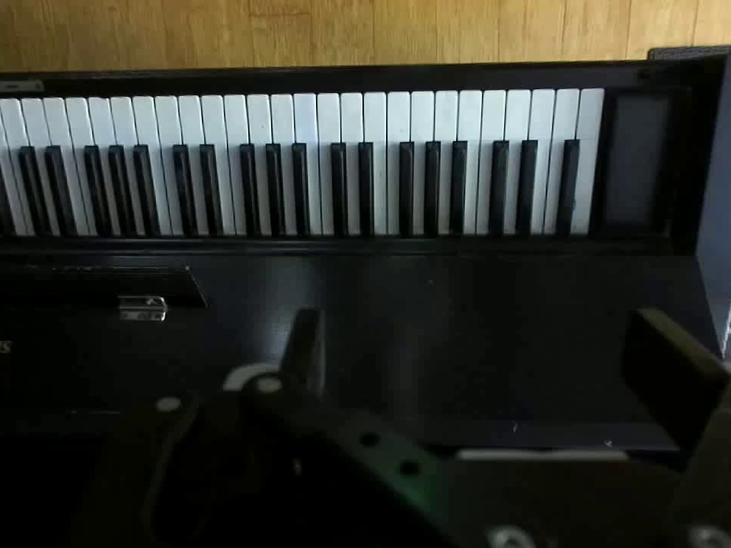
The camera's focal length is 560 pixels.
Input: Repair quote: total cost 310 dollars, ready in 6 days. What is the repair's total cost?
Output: The repair's total cost is 310 dollars.
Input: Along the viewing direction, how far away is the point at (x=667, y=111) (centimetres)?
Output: It's roughly 53.6cm from the lens.
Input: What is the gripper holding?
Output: Nothing
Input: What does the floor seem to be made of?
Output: Light-coloured wood
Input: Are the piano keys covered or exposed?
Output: The piano keys are exposed.
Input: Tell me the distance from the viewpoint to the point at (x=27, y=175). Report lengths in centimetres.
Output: 59.9cm, roughly.
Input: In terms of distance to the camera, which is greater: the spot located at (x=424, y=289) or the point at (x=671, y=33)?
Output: It's the point at (x=671, y=33).
